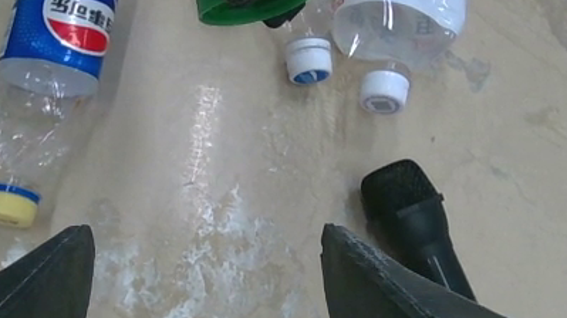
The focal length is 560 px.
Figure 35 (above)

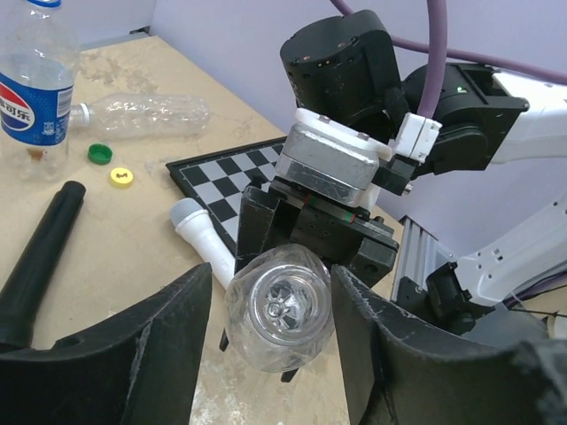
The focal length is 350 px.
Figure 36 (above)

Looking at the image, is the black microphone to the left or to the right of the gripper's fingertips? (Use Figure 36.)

left

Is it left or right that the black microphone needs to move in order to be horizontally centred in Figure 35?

left

